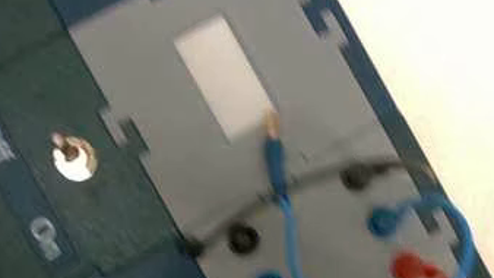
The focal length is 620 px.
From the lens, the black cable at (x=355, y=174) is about 264 millimetres away.
